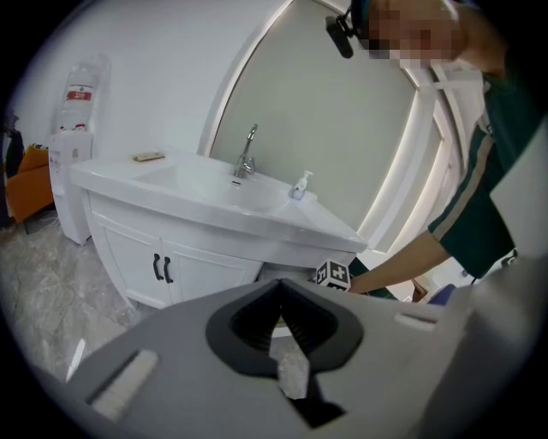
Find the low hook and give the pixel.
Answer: Not in frame
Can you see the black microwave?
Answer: No
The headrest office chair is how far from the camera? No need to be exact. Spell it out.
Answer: Not in view
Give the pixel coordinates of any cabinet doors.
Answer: column 163, row 268
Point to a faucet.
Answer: column 241, row 168
